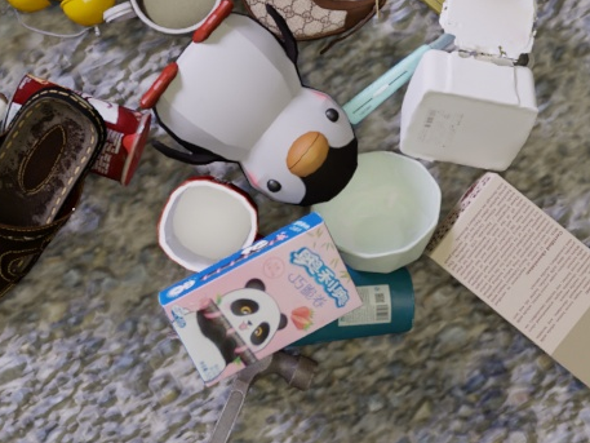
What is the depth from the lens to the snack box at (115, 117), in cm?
107.8
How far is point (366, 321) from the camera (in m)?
1.04
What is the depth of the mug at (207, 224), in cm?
106.3
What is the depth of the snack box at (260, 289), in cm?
100.6
